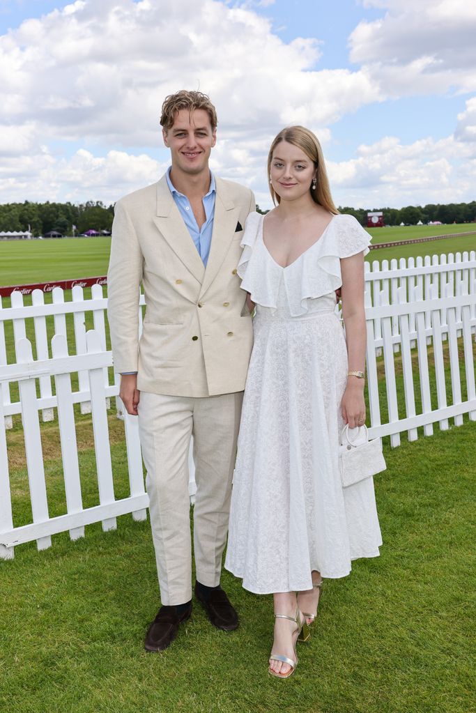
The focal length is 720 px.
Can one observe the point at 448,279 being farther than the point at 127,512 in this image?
Yes

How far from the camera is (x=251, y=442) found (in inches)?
125

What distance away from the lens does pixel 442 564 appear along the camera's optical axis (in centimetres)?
401

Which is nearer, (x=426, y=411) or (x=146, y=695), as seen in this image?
(x=146, y=695)

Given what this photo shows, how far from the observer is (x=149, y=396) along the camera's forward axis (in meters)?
3.27

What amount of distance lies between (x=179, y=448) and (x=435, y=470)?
2.90 m

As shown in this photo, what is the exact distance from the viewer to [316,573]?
345cm

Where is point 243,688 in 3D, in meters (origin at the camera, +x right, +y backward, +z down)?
(0.02, -2.99, 1.39)

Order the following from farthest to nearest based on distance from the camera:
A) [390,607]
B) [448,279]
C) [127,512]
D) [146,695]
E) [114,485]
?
[448,279]
[114,485]
[127,512]
[390,607]
[146,695]

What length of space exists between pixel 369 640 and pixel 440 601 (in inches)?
20.4

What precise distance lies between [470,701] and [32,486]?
2.72 meters

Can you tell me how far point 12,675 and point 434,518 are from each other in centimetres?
272

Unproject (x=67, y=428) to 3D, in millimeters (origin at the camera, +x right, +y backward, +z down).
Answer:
(-1067, -4469, 449)

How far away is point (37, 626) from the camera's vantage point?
11.7 feet

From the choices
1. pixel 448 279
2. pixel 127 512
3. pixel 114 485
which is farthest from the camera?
pixel 448 279

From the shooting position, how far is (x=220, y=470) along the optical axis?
3.41 meters

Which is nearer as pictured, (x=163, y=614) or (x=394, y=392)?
(x=163, y=614)

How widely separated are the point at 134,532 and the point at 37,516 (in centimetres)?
64

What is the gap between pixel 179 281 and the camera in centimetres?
316

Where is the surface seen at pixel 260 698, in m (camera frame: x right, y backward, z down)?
(0.09, -2.93, 1.40)

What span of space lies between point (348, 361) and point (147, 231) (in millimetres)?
1066

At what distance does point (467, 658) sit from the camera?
3.14 meters

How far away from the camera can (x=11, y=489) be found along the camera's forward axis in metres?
5.79
